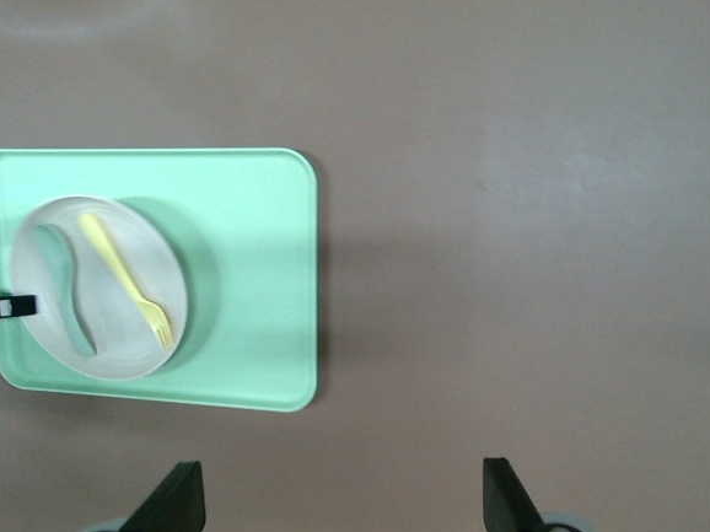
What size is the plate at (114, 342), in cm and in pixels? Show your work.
Actual size ≈ 20.2 cm
Edges: (61, 198), (137, 377)
Apparent size = √((137 - 61)² + (377 - 198)²) = 194 px
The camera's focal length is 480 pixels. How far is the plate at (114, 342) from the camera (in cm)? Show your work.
Distance = focal length × actual size / apparent size = 480 × 20.2 / 194 = 50.0 cm
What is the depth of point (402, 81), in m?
0.433
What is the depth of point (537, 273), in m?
0.443
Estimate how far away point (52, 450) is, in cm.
56.1
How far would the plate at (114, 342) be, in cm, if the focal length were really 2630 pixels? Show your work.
Distance = focal length × actual size / apparent size = 2630 × 20.2 / 194 = 273.8 cm
